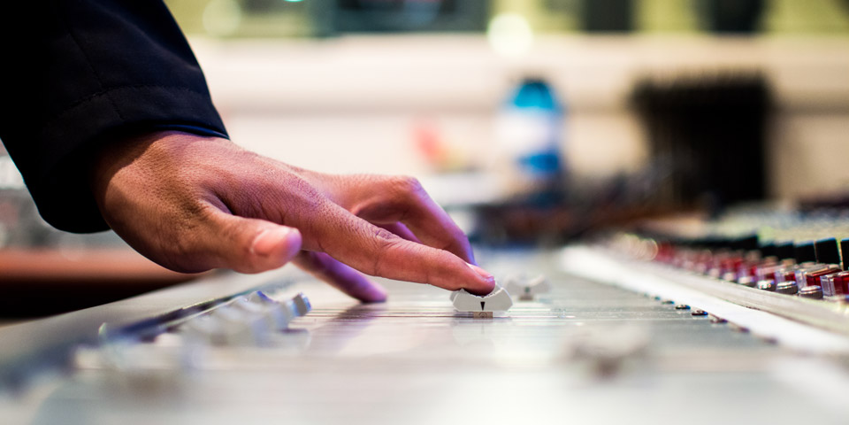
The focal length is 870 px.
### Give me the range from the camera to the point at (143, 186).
About 339 mm from the camera.

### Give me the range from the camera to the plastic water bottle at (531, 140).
About 1423 mm from the camera.

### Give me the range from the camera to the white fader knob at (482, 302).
About 328 mm from the camera.

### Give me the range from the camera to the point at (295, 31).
About 1724 mm from the camera.

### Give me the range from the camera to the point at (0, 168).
About 1134 mm from the camera.

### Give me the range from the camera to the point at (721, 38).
About 1658 mm from the camera.

